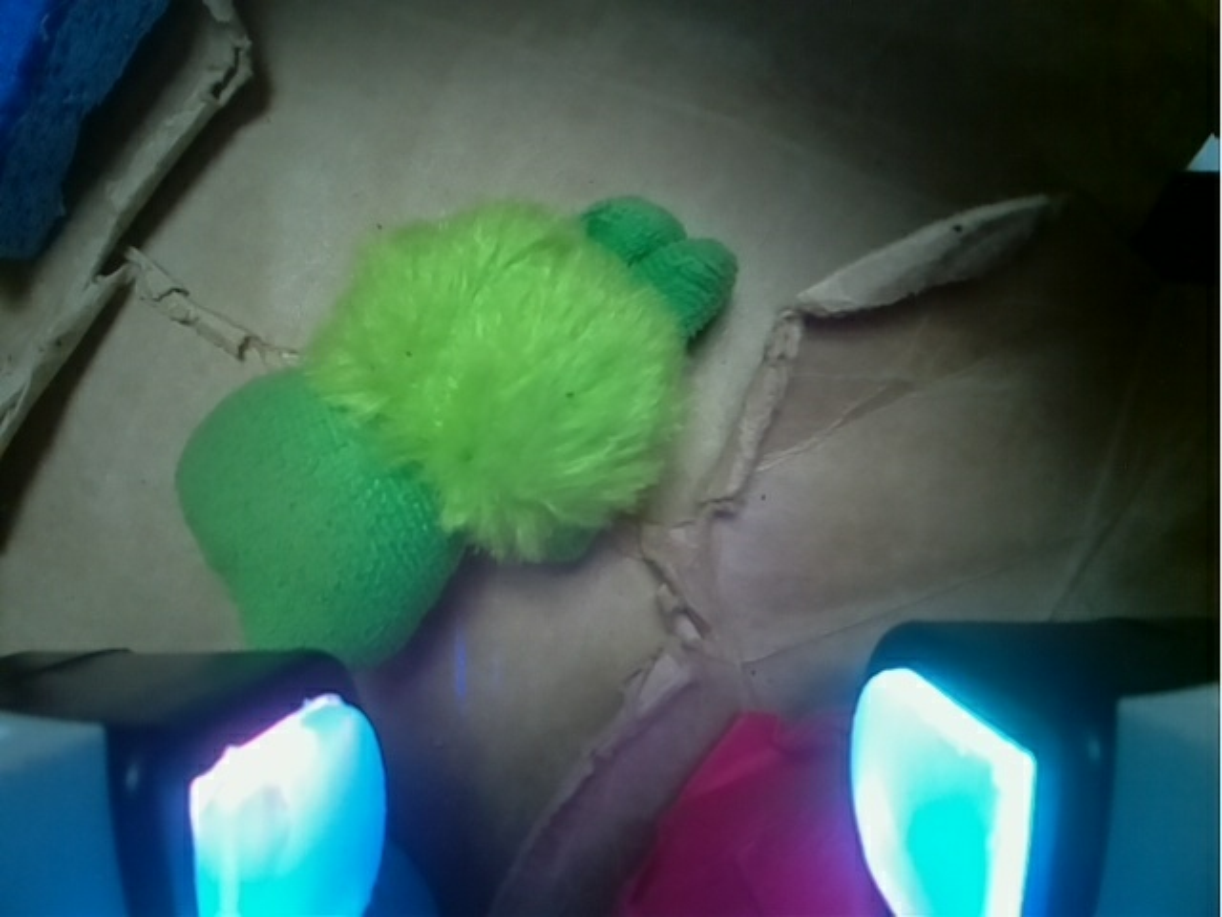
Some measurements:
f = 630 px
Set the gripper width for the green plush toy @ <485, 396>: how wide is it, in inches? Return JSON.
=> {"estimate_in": 1.6}
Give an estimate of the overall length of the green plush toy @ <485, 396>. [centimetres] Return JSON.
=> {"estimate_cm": 7.6}
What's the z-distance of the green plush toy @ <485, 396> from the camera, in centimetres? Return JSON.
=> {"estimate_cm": 6.6}
